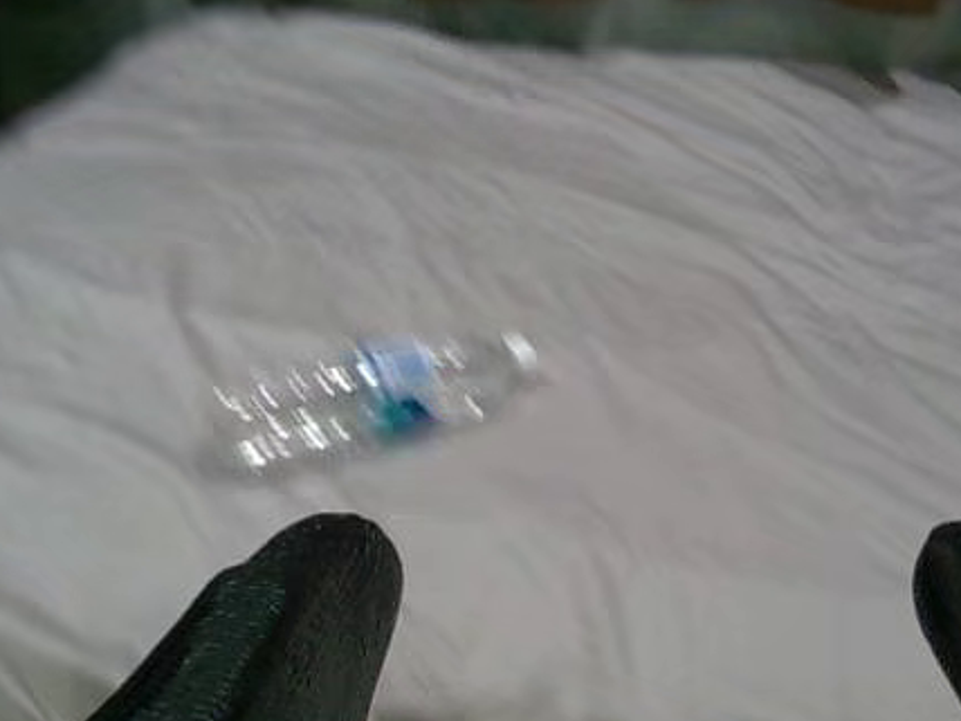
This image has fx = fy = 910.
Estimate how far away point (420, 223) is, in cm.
74.8
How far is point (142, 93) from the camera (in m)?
0.924
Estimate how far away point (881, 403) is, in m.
0.591
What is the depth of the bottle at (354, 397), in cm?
54.2
